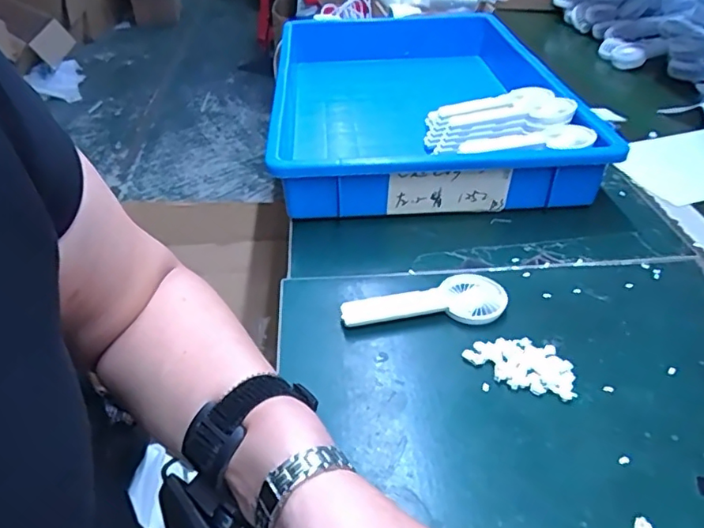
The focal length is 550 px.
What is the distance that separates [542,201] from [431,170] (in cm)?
13.9

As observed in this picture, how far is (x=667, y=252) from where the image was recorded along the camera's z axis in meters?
0.559

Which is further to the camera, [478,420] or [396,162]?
[396,162]

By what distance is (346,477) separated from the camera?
0.775 ft

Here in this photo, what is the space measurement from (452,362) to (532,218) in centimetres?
24.4

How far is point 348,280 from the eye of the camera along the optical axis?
52.6cm

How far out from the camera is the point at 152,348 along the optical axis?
315 mm

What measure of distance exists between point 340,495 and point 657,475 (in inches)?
9.93

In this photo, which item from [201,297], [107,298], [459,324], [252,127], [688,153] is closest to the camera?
[107,298]

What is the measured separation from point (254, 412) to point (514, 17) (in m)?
1.522

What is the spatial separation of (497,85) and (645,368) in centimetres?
64.3

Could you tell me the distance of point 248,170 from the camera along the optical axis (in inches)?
95.50

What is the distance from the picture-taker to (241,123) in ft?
8.970

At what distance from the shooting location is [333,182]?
0.567 m

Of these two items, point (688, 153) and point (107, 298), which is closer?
point (107, 298)

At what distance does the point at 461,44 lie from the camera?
102.4cm

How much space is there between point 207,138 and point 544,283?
96.20 inches

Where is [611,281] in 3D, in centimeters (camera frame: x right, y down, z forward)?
(24.6, 1.7, 52.9)

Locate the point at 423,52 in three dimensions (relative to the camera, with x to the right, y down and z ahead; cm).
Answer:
(13.6, -40.6, 106.0)

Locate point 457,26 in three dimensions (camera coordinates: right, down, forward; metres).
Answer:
(0.196, -0.441, 1.025)

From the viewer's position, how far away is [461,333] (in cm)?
46.9

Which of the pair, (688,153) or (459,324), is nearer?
(459,324)

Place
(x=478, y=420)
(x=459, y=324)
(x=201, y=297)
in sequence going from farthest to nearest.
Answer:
(x=459, y=324)
(x=478, y=420)
(x=201, y=297)
